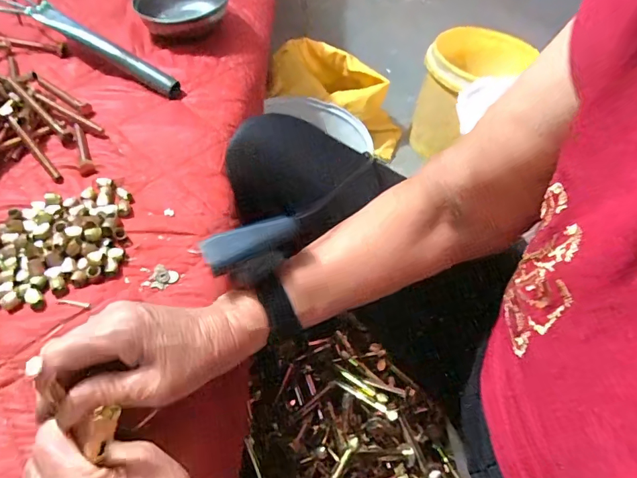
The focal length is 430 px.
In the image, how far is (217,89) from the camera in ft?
1.769

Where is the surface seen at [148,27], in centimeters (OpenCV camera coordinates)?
(-23.8, -29.5, 57.0)

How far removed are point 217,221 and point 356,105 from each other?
0.760 m

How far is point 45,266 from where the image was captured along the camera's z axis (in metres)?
0.345

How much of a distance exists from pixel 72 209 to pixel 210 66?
0.285 m

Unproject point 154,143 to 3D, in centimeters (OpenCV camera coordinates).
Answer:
(-18.4, -10.7, 46.0)

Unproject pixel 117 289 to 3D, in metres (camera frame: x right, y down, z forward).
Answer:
(-0.171, 0.043, 0.350)

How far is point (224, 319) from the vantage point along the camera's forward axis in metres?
0.291

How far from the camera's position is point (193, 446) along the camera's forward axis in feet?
1.544

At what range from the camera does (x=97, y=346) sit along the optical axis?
24.1 cm

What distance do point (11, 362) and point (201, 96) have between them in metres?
0.361

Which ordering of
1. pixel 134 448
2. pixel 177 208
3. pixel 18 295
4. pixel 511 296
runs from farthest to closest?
pixel 177 208 → pixel 18 295 → pixel 511 296 → pixel 134 448

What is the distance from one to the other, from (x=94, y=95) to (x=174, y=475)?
0.447 meters

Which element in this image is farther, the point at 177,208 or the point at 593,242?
the point at 177,208

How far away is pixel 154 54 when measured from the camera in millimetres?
558

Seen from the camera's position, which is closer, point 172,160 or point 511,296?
point 511,296

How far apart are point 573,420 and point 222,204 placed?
32.0 cm

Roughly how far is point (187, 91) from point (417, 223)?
13.92 inches

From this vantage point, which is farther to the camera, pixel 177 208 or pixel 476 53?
pixel 476 53

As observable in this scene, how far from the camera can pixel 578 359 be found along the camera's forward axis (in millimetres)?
222

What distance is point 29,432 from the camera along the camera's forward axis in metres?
0.278

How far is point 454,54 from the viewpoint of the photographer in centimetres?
112.8

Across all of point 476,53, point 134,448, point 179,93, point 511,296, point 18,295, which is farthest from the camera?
point 476,53
